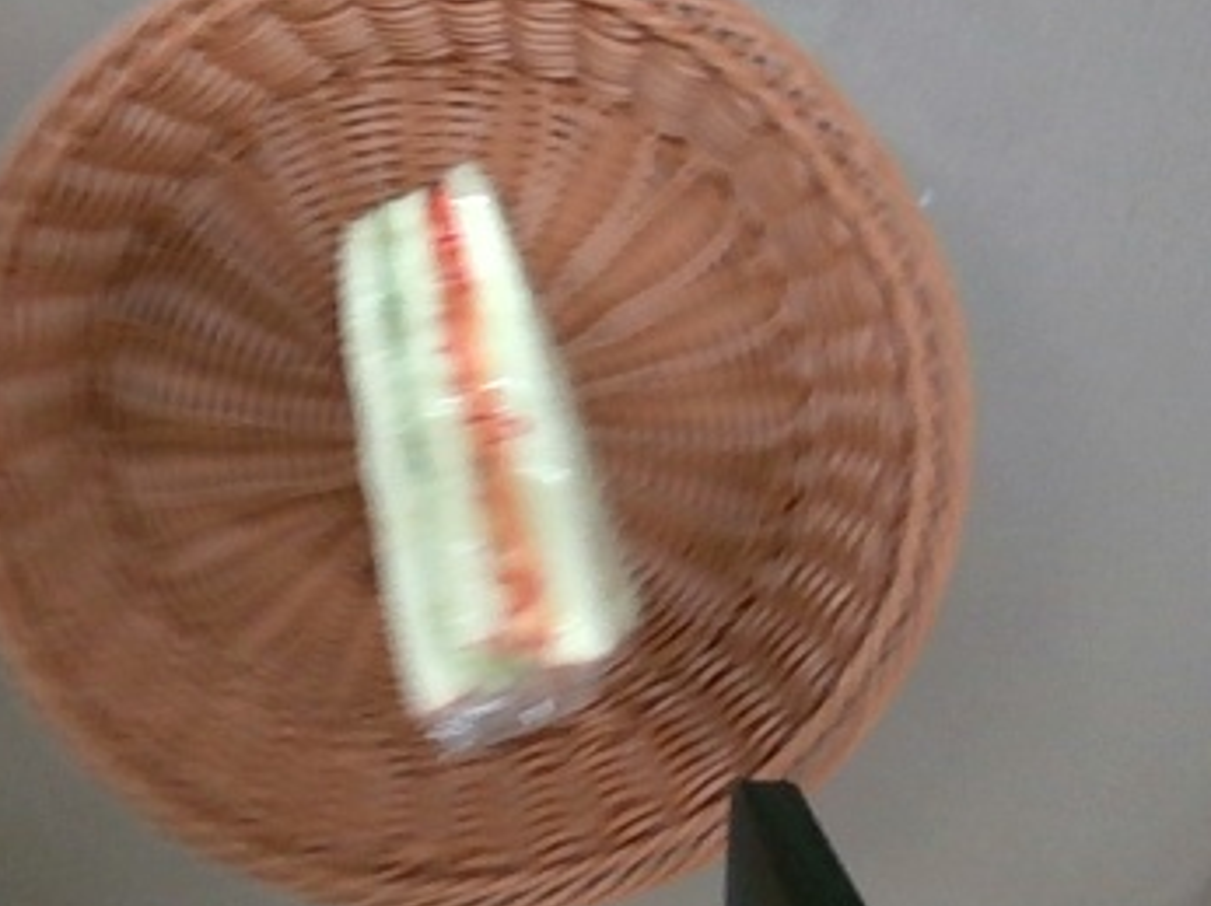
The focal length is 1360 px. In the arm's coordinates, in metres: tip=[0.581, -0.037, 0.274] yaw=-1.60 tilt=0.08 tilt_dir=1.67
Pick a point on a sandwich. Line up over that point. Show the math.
Sandwich: at (481, 453)
Going straight down, the gripper lands at: (443, 449)
Offset right in the image: about 0.009 m
Offset up in the image: about -0.001 m
Image right, in the arm's axes = (cos(yaw), sin(yaw)) = (cos(-1.60), sin(-1.60)) = (-0.029, -1.000)
Image up, in the arm's axes = (-sin(yaw), cos(yaw)) = (1.000, -0.029)
Move = offset right * image right + offset up * image up = 0.009 * (-0.029, -1.000) + (-0.001) * (1.000, -0.029) = (-0.001, -0.009) m
Target = tip + move = (0.581, -0.037) + (-0.001, -0.009) = (0.580, -0.046) m
Distance to move = sqrt((-0.001)^2 + (-0.009)^2) = 0.009 m
Lined up to begin with (within 0.02 m)? 0.009 < 0.02, so yes
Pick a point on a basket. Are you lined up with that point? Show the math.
Basket: at (134, 243)
Going straight down, the gripper lands at: (443, 449)
Offset right in the image: about -0.099 m
Offset up in the image: about 0.045 m
Image right, in the arm's axes = (cos(yaw), sin(yaw)) = (cos(-1.60), sin(-1.60)) = (-0.029, -1.000)
Image up, in the arm's axes = (-sin(yaw), cos(yaw)) = (1.000, -0.029)
Move = offset right * image right + offset up * image up = -0.099 * (-0.029, -1.000) + 0.045 * (1.000, -0.029) = (0.048, 0.098) m
Target = tip + move = (0.581, -0.037) + (0.048, 0.098) = (0.629, 0.061) m
Distance to move = sqrt(0.048^2 + 0.098^2) = 0.109 m
Lined up (within 0.02 m)? 0.109 >= 0.02, so no
